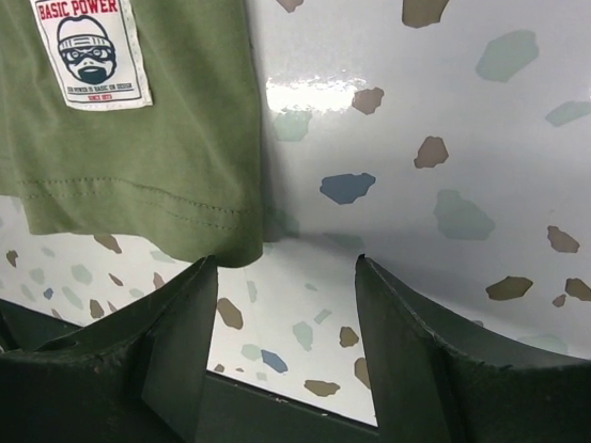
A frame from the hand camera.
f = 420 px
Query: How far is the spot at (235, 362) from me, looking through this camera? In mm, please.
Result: About 223 mm
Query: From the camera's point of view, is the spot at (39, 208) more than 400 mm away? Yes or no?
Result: No
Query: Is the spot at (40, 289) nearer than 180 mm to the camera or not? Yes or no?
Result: No
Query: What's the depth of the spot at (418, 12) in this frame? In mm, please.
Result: About 107 mm
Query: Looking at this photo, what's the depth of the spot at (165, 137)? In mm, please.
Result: About 151 mm
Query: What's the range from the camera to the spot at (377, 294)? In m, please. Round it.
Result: About 0.11 m
